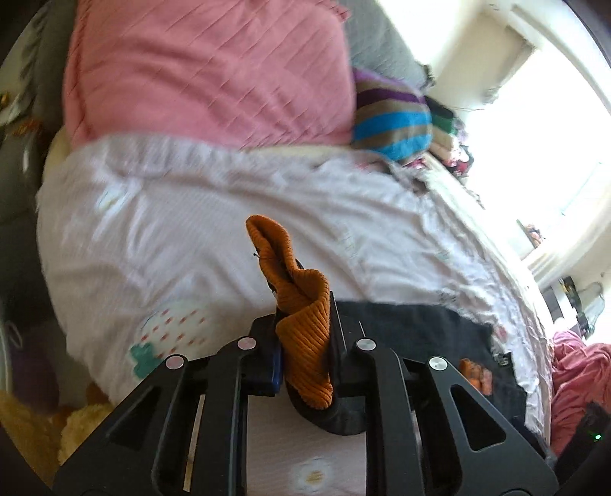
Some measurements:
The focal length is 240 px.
**Please report the distance between the lens and the spot at (272, 190). Measure in inches.**
11.9 inches

**Can you tell how far the spot at (201, 380) is from the camera? Measure in inches.**
2.4 inches

**Quick one: depth of the spot at (421, 261)? Measure in inches.**
15.6 inches

**Say the depth of the spot at (182, 242). Measure in inches.**
7.5 inches

**Which of the spot at (455, 143) and the spot at (430, 344) is at the front, depth-wise?**
The spot at (430, 344)

